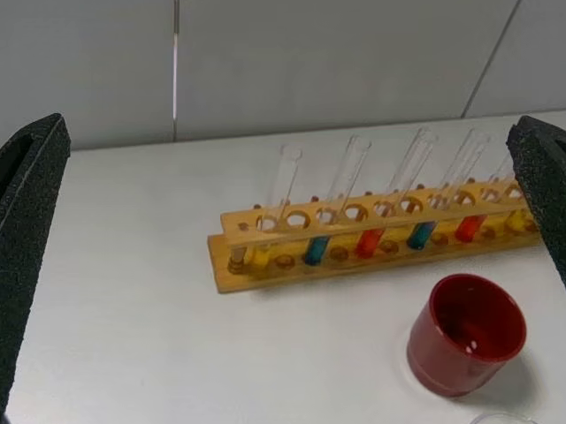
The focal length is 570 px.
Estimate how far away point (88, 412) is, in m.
0.47
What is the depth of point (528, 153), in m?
0.12
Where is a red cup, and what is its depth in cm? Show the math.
Pixel: (470, 330)
Edges: (437, 393), (495, 284)
Apparent span = sqrt((495 - 437)**2 + (393 - 284)**2) = 123 px
Actual span ~ 10.8 cm
Distance from the camera = focal length * actual span / apparent span = 570 * 10.8 / 123 = 50.0 cm
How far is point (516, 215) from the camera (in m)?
0.63
